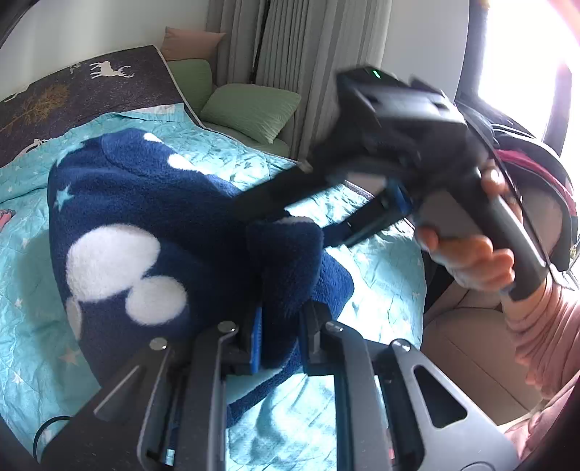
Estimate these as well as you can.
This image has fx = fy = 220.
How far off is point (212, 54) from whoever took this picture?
I'd estimate 106.3 cm.

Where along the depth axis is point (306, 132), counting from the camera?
About 113.8 cm.

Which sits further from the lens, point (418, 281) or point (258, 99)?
Point (258, 99) lies farther out.

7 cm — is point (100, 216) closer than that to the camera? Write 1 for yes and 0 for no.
0

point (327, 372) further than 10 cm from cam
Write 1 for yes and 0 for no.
0

